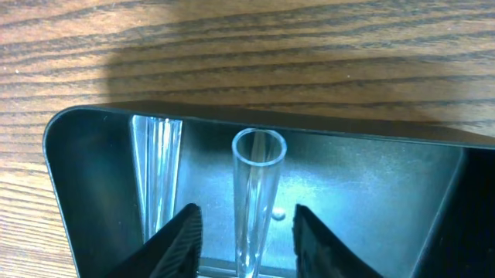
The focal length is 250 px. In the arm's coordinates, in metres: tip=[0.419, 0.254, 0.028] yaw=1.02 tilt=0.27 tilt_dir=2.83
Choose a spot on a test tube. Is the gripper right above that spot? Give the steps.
Test tube: at (259, 174)
Going straight down, the gripper lands at: (258, 174)
Gap right in the image: about 0.001 m
Gap up in the image: about 0.000 m
Image right, in the arm's axes = (cos(yaw), sin(yaw)) = (cos(1.02), sin(1.02)) = (0.523, 0.852)
Image up, in the arm's axes = (-sin(yaw), cos(yaw)) = (-0.852, 0.523)
Move = gap right * image right + gap up * image up = 0.001 * (0.523, 0.852) + 0.000 * (-0.852, 0.523) = (0.001, 0.001) m
Target = tip + move = (0.419, 0.254) + (0.001, 0.001) = (0.420, 0.255) m
Length of the move = sqrt(0.001^2 + 0.001^2) = 0.001 m
Lined up (within 0.02 m)? 0.001 < 0.02, so yes
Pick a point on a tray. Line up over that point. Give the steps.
Tray: at (78, 177)
Going straight down, the gripper lands at: (258, 174)
Gap right in the image: about -0.075 m
Gap up in the image: about 0.011 m
Image right, in the arm's axes = (cos(yaw), sin(yaw)) = (cos(1.02), sin(1.02)) = (0.523, 0.852)
Image up, in the arm's axes = (-sin(yaw), cos(yaw)) = (-0.852, 0.523)
Move = gap right * image right + gap up * image up = -0.075 * (0.523, 0.852) + 0.011 * (-0.852, 0.523) = (-0.049, -0.058) m
Target = tip + move = (0.419, 0.254) + (-0.049, -0.058) = (0.370, 0.196) m
Length of the move = sqrt((-0.049)^2 + (-0.058)^2) = 0.076 m
Lined up to begin with (within 0.02 m)? 0.076 >= 0.02, so no
